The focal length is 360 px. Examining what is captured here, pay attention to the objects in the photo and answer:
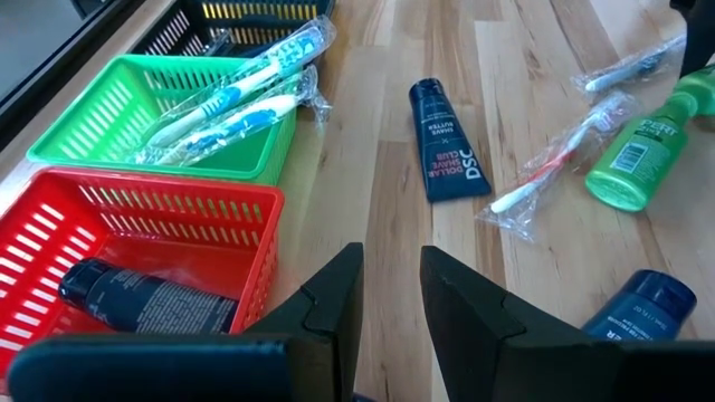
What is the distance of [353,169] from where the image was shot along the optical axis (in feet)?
0.907

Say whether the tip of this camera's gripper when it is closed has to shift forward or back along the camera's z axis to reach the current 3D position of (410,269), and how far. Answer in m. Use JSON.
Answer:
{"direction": "forward", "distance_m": 0.115}

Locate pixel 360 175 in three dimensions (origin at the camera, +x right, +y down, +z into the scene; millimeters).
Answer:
(0, -21, 272)

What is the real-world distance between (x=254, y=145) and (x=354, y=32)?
195mm

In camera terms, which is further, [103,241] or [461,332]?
[103,241]

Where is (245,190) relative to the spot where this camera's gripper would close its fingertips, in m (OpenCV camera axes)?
(-0.071, -0.027, 0.083)

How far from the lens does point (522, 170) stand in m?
0.267

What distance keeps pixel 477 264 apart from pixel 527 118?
148 millimetres

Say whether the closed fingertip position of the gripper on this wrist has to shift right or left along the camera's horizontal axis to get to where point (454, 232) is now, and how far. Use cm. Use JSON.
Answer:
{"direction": "right", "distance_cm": 5.2}

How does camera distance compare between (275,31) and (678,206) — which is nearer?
(678,206)

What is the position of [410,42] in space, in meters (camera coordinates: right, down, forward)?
(0.053, -0.168, 0.376)

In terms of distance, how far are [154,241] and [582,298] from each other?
0.269 metres

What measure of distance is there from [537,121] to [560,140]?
26 mm

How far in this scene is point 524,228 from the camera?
0.777 feet

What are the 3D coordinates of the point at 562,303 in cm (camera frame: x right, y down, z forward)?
(11.7, 5.7, 20.7)

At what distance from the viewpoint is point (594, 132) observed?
0.278 meters

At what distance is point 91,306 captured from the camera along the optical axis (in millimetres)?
195

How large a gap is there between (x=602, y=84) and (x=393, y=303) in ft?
0.884

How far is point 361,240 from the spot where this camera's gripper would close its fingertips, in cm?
13.0

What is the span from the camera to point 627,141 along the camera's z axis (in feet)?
0.815

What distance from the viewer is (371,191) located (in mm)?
262

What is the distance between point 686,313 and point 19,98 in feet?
1.676

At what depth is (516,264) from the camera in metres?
0.223

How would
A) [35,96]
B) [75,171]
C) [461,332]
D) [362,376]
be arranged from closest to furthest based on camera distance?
[461,332], [362,376], [75,171], [35,96]

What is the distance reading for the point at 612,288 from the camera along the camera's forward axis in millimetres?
210

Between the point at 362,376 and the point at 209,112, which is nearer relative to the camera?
the point at 362,376

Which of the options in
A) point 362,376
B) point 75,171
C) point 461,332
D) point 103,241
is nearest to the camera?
point 461,332
